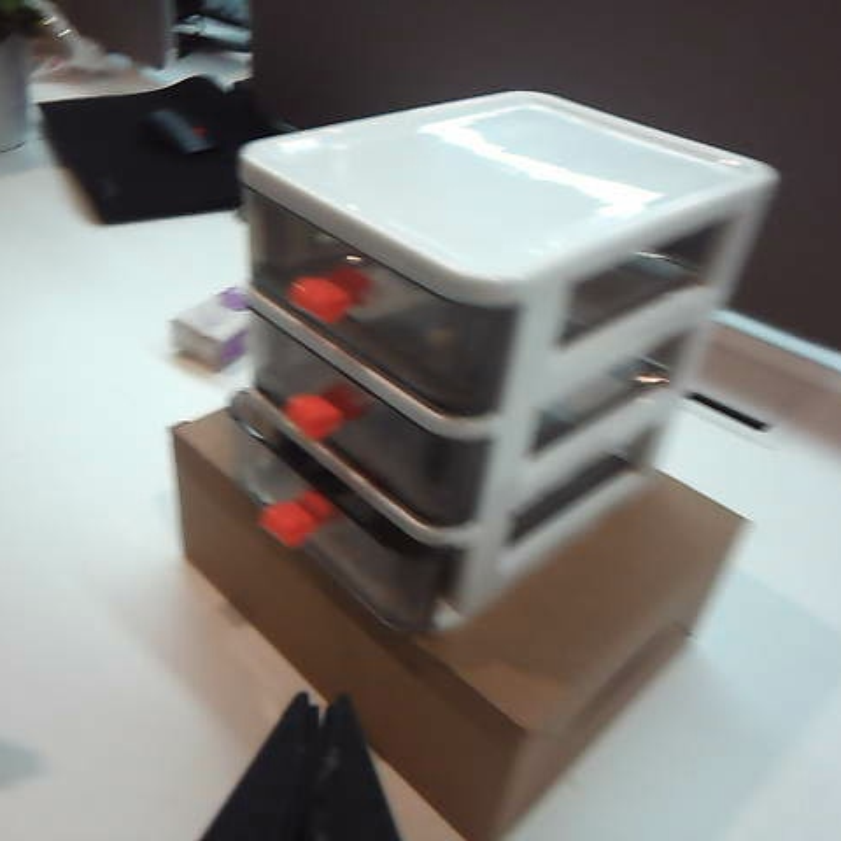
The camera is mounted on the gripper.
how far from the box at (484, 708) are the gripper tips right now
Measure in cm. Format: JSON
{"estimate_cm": 21.3}
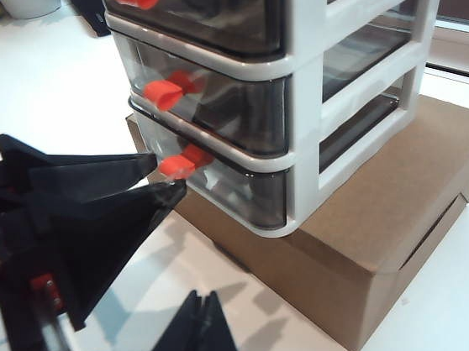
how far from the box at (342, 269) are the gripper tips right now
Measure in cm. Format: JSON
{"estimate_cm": 12.8}
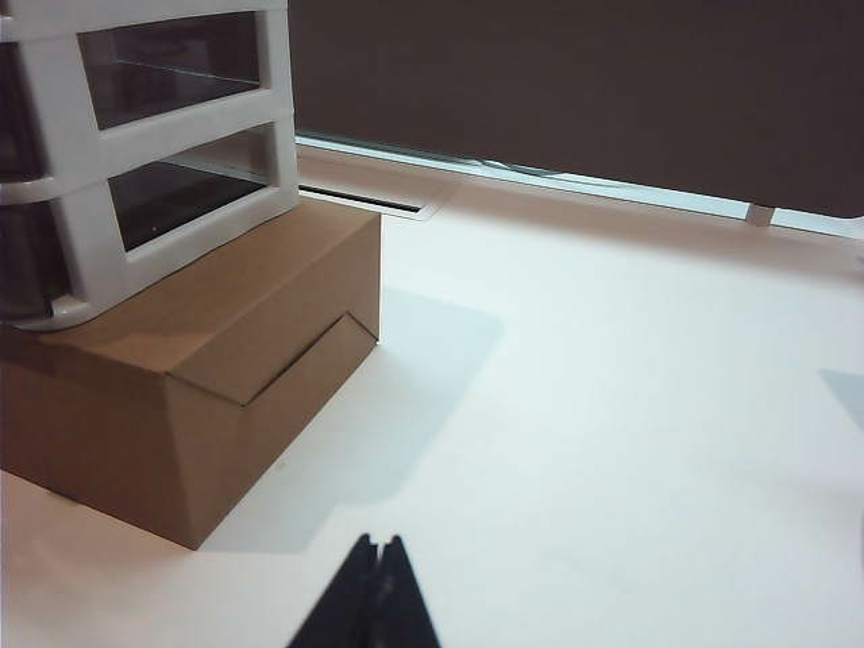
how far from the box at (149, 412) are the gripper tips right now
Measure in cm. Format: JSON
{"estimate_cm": 15.7}
